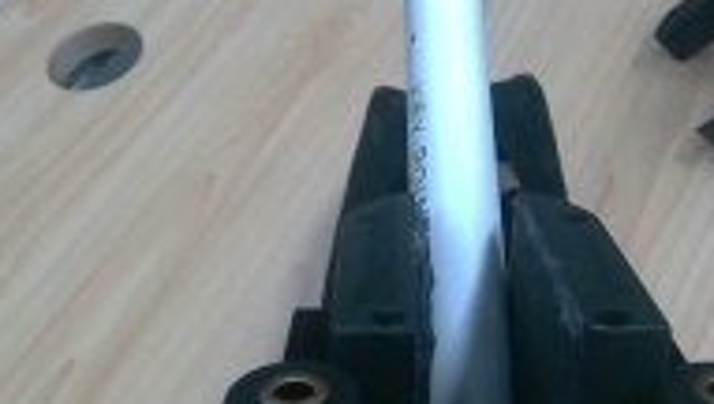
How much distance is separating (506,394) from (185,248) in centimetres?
26.0

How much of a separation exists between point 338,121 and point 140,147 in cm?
9.1

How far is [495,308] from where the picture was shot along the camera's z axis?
0.095 metres

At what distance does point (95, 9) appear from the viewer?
44.2cm

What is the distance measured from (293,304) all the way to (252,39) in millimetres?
157

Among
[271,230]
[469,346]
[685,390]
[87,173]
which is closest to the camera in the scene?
[685,390]

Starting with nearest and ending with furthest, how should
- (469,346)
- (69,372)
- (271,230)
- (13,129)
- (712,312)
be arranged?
1. (469,346)
2. (712,312)
3. (69,372)
4. (271,230)
5. (13,129)

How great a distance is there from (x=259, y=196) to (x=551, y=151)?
137 millimetres

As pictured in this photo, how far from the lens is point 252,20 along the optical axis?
1.375ft

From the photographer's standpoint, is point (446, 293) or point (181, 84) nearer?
point (446, 293)

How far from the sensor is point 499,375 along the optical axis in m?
0.092

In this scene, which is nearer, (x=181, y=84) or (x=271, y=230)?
(x=271, y=230)

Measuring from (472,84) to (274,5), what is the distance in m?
0.329

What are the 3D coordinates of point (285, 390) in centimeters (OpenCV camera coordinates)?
(-0.6, 1.7, 7.4)

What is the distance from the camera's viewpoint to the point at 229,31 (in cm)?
41.6

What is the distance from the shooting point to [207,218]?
34.4 cm

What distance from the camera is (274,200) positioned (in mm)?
346

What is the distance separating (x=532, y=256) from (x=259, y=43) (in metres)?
0.336

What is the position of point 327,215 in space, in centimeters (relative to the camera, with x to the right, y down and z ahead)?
(-1.2, 0.6, 33.6)

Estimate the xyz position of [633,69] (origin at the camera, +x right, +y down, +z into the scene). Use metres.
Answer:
(0.125, -0.059, 0.363)

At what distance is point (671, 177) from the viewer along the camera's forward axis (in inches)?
12.75

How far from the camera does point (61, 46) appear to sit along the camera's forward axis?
1.410 ft

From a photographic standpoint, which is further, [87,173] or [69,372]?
[87,173]
